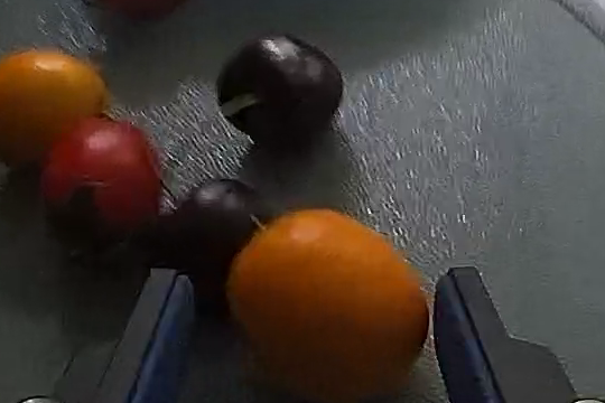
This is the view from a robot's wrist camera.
**Compared with the larger plum at pixel (280, 90), which side is the shiny red tomato at pixel (101, 176) on in the image, left or right?**
left

**To put the larger plum at pixel (280, 90) at the shiny red tomato at pixel (101, 176), which way in the frame must it move? Answer with up or down.**
down

**Which direction on screen, down or up, brings the larger plum at pixel (280, 90) to the small dark plum at pixel (211, 230)?**
down

**relative to the shiny red tomato at pixel (101, 176), is the small dark plum at pixel (211, 230) left or right in the picture?**
right

**Is the larger plum at pixel (280, 90) narrow enough for the jaws at an opening of 0.5 inches? Write 1 for yes and 0 for no.**
0

